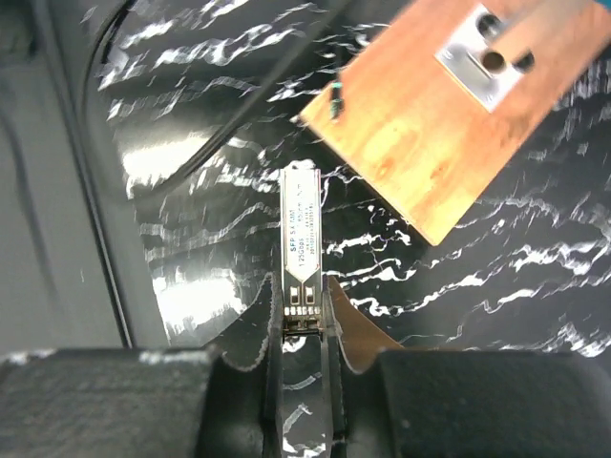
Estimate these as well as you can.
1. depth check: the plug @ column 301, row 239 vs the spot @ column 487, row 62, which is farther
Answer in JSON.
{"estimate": "spot @ column 487, row 62"}
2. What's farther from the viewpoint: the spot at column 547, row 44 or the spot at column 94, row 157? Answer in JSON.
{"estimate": "spot at column 547, row 44"}
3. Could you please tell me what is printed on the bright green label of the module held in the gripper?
The label on the module is white rather than green, and it has small printed text that includes "SFP".
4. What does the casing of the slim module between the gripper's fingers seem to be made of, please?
Silvery metal
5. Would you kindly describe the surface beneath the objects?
It is a glossy black surface with white, marble-like veins.
